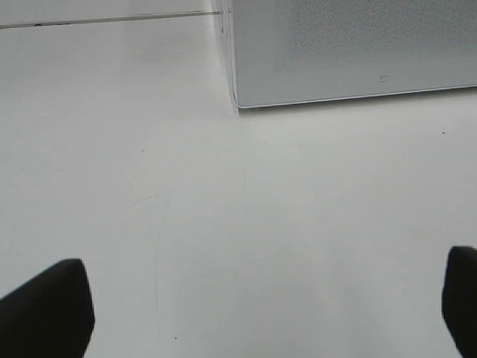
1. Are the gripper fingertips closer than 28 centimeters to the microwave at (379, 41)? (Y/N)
N
